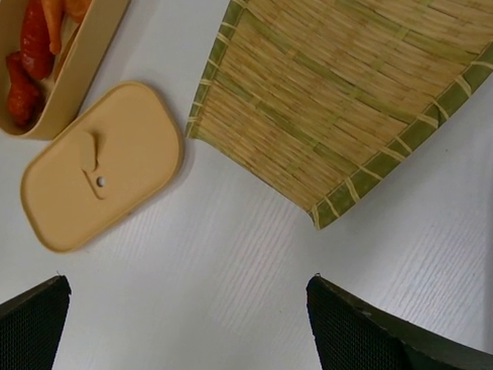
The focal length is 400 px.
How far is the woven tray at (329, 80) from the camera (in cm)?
25.5
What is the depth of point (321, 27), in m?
0.275
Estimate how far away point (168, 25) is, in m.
0.332
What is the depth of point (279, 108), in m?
0.283
